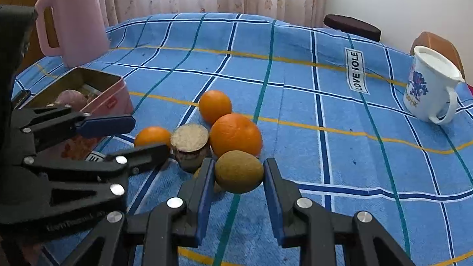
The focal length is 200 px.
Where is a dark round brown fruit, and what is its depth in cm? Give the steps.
Pixel: (239, 172)
Edges: (231, 192), (245, 152)
Size in the image = √((245 - 231)² + (192 - 152)²) = 42 px
Real size ≈ 2.4 cm
Depth = focal length · real size / size in the image = 200 · 2.4 / 42 = 11.4 cm
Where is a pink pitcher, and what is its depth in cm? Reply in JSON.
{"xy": [86, 32], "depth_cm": 36.1}
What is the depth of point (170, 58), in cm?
36.4
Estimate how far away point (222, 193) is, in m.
0.16
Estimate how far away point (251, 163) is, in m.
0.11
